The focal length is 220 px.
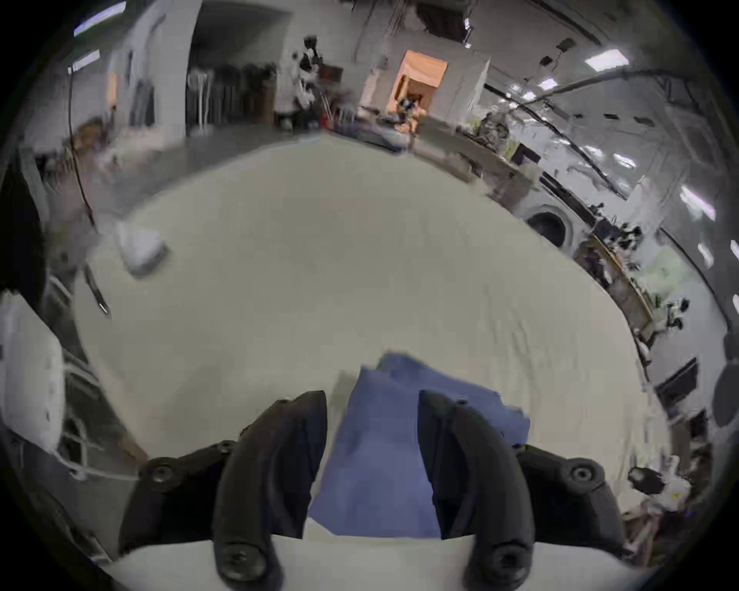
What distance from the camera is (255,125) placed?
2.648m

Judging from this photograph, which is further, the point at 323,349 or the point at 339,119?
the point at 339,119

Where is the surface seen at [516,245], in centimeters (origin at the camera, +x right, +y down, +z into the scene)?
(42.9, -14.9, 54.0)

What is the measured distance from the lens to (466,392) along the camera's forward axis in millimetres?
224

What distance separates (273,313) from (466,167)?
204.1cm

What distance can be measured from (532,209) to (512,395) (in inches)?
57.70

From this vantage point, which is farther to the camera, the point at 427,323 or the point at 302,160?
the point at 302,160

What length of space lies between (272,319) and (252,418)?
0.106 metres

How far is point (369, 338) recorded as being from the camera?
0.247m

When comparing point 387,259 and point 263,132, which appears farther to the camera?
point 263,132

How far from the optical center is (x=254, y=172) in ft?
1.288

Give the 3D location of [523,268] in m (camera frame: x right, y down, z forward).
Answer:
(0.391, -0.071, 0.467)

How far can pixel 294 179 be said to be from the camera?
40.9 centimetres

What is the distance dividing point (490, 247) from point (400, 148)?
1.886 ft

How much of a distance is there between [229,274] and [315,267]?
0.113 m

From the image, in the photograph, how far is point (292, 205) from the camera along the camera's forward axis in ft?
1.155

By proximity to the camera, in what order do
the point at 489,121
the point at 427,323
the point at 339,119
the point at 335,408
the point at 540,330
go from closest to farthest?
the point at 335,408 → the point at 427,323 → the point at 540,330 → the point at 489,121 → the point at 339,119

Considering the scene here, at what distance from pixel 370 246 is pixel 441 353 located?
0.632 feet

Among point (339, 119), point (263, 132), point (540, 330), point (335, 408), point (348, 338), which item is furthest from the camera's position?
point (339, 119)

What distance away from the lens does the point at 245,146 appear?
6.669 ft

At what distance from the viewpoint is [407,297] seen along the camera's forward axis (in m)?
0.300

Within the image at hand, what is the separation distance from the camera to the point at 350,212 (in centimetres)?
38.2

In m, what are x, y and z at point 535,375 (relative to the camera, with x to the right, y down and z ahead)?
(0.269, 0.129, 0.276)
